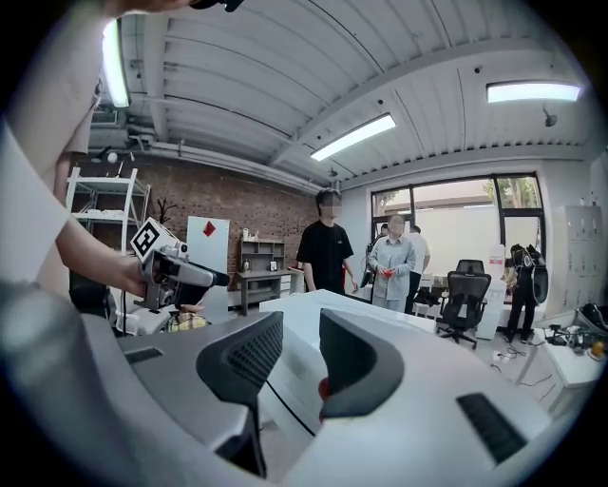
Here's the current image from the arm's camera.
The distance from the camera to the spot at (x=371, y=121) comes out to 121 cm.
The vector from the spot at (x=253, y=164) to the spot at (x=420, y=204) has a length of 339 cm.
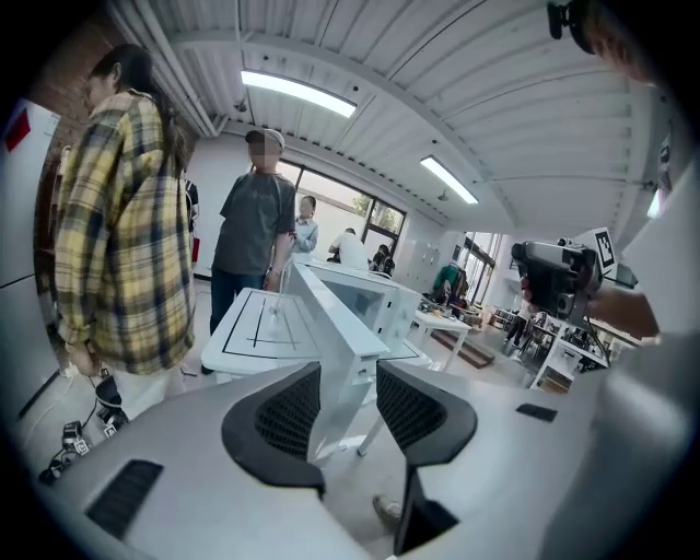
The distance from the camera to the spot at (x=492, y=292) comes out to 543 cm.
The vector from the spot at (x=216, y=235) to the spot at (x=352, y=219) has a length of 287 cm.
